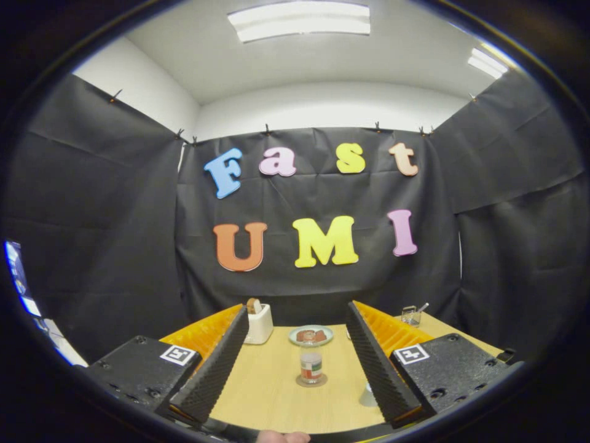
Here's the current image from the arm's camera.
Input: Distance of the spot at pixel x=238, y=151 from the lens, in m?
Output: 1.260 meters
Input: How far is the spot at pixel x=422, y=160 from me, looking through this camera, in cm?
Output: 117.7 centimeters
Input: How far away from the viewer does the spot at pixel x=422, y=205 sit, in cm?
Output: 110.6 centimeters
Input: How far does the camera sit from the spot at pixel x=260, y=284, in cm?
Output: 102.2 centimeters
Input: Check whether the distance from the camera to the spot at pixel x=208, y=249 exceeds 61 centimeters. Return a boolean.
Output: True
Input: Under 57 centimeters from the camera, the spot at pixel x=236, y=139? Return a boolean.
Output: False
